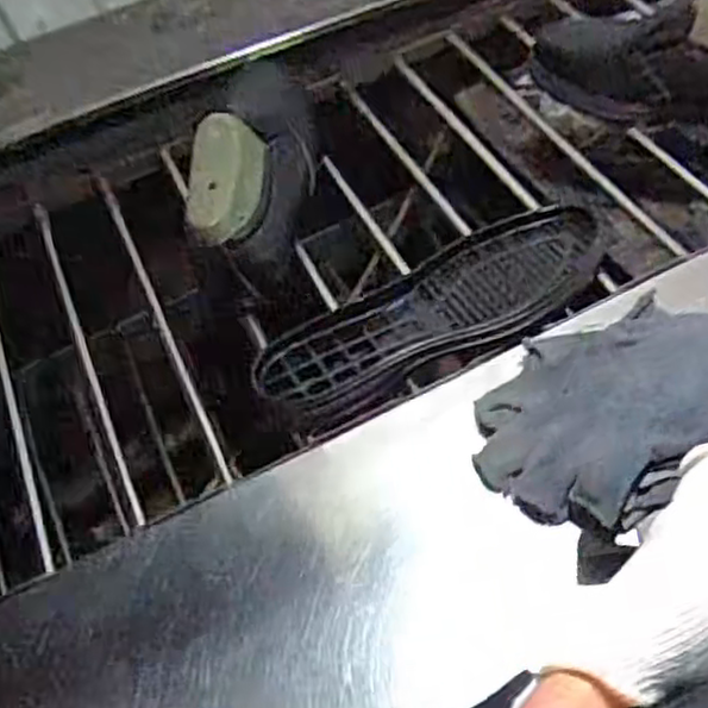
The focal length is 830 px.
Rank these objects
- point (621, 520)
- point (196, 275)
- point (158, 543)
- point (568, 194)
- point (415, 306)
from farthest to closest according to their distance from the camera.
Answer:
point (196, 275) > point (568, 194) > point (415, 306) > point (158, 543) > point (621, 520)

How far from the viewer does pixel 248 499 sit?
536mm

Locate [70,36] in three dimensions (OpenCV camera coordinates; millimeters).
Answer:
(-272, -307, 944)

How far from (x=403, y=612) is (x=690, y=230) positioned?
1.682 feet

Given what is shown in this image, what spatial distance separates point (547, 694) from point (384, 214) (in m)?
0.801

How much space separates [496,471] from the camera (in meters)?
0.503

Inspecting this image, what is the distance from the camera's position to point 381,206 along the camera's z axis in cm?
97.5

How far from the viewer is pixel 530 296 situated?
0.648 metres

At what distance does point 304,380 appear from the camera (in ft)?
2.039

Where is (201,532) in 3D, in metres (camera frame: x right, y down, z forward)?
(-0.091, 0.112, 0.521)

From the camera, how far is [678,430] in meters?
0.463

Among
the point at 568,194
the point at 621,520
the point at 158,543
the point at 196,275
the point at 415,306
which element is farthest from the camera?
the point at 196,275

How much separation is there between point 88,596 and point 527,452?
0.270 meters

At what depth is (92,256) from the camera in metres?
0.923

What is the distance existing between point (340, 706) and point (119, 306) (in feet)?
2.059

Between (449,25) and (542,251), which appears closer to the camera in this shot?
(542,251)

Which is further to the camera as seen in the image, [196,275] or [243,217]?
[196,275]

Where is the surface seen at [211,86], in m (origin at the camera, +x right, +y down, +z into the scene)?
(-0.125, -0.243, 0.858)

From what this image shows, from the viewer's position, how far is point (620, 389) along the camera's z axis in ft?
1.627

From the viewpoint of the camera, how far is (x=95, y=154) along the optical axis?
0.879 meters

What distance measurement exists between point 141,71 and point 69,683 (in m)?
0.689

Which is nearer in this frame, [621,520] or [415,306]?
[621,520]

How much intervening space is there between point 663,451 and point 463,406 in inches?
5.73
